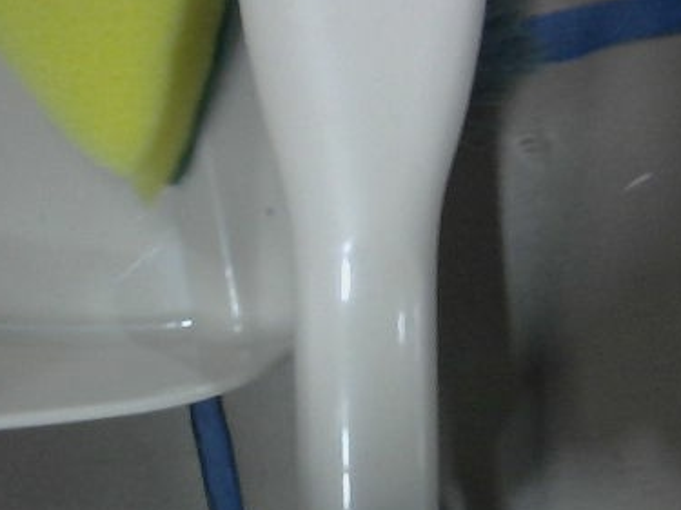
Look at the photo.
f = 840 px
I want to know how far the point at 22,374 is from the camera. Measure in cm. Roughly is fine. Leave out the unit. 20
Taking depth into account, what's the distance between the point at 95,354 and the point at 351,149 (cm)? Roughly is fine. Leave out the unit. 10
The point at 177,13 vs the point at 95,354, which is nearer the lens? point at 177,13
Length of the straight line joining the point at 22,374 and the point at 148,420 (cm)? Roughly is fine. Leave out the unit. 3
